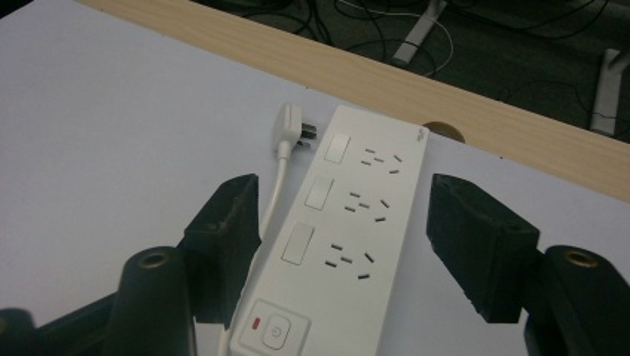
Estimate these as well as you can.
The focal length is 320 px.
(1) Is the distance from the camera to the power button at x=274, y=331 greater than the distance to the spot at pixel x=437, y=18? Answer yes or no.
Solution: no
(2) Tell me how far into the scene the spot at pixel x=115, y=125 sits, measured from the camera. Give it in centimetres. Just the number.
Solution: 31.8
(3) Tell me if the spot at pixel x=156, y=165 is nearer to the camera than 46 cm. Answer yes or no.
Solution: yes
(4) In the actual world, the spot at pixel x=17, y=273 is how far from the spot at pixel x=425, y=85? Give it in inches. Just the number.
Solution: 16.6
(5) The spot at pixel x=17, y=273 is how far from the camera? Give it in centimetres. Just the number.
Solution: 24.1
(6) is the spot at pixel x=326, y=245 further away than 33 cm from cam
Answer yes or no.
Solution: no
